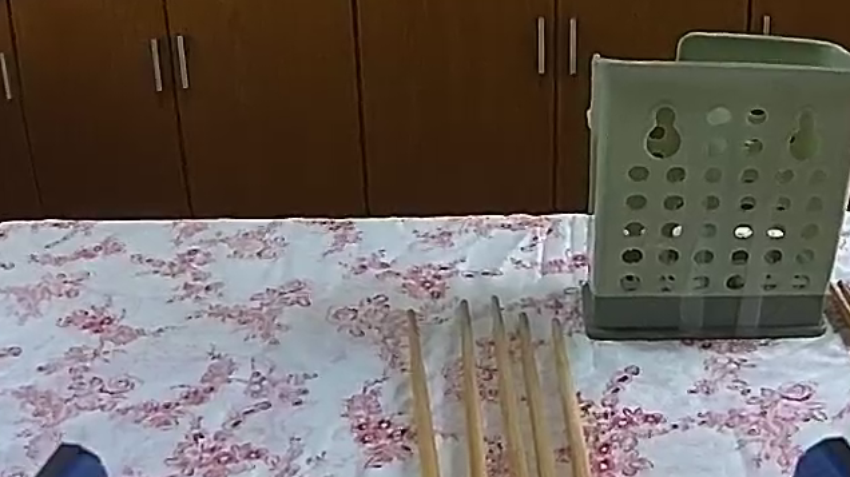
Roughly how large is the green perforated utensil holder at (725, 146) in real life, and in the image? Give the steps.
Real size ≈ 15.2 cm
Edges: (722, 335), (733, 34)
Size in the image = √((733 − 722)² + (335 − 34)²) = 301 px
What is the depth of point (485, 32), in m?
1.50
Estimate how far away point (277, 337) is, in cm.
40.8
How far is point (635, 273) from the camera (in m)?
0.39
